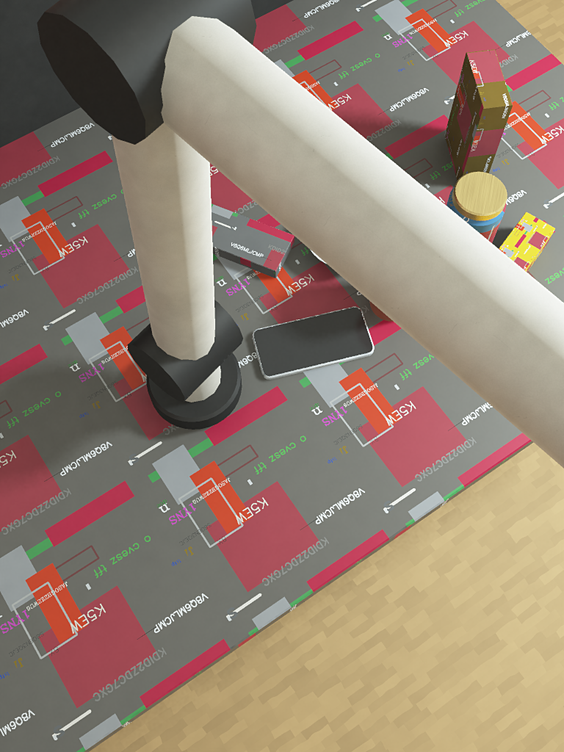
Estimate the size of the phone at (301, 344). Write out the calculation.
Physical size ≈ 15.2 cm
Edge pixels: (257, 355), (368, 329)
Size in pixels = √((368 − 257)² + (355 − 329)²) = 114 px
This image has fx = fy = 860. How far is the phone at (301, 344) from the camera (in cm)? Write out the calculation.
Distance = focal length × physical size ÷ size in pixels = 860 × 15.2 ÷ 114 = 114.7 cm
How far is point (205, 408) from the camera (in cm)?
107.0
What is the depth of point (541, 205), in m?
1.232
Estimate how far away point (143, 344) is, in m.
0.957
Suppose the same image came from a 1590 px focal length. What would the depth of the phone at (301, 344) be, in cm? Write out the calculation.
Distance = focal length × physical size ÷ size in pixels = 1590 × 15.2 ÷ 114 = 212.0 cm
